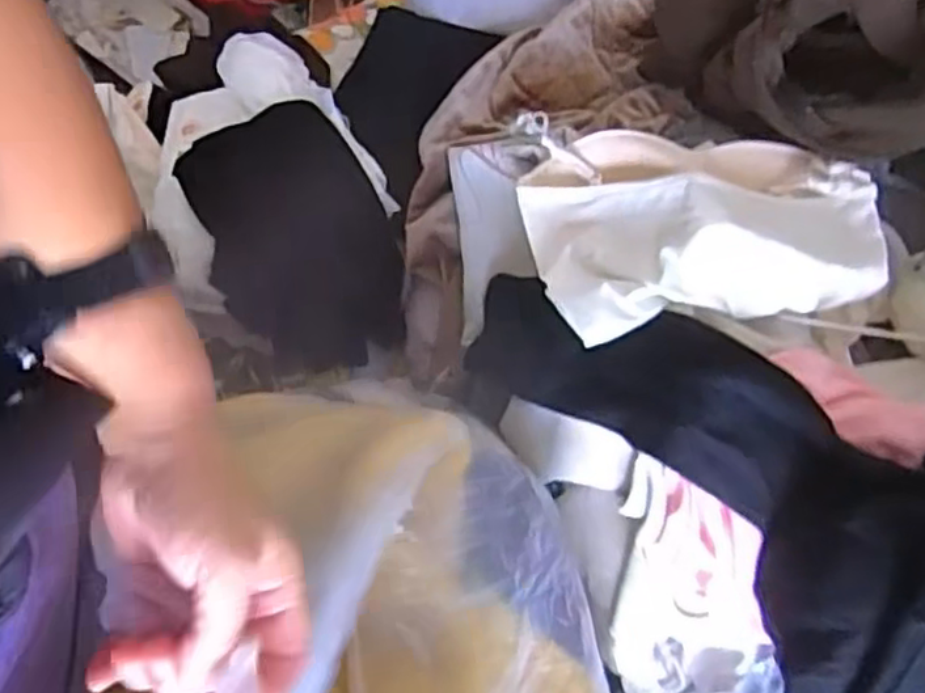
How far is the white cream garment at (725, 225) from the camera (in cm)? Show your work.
Endpoints: (529, 249), (875, 202)
Actual size ≈ 26.5 cm
Size in pixels = √((875 − 529)² + (249 − 202)²) = 349 px
Focal length ≈ 840 px
Depth = focal length × actual size / size in pixels = 840 × 26.5 / 349 = 63.8 cm
